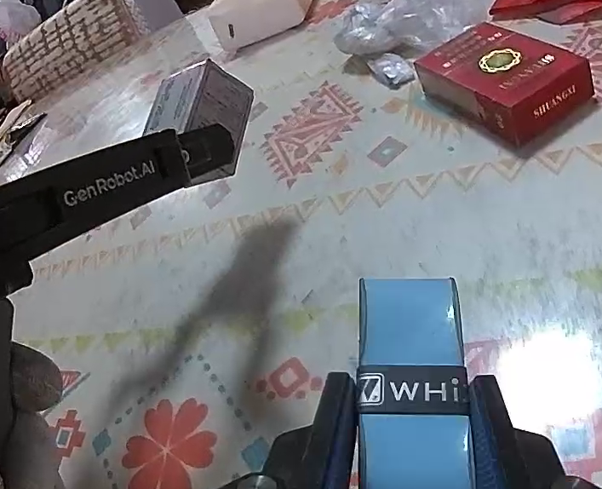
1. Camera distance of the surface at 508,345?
About 0.169 m.
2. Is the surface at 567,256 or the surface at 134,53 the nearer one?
The surface at 567,256.
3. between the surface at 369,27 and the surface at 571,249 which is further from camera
The surface at 369,27.
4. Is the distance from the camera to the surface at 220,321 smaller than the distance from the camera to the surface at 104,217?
No.
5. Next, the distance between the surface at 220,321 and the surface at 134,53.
About 0.650 m.
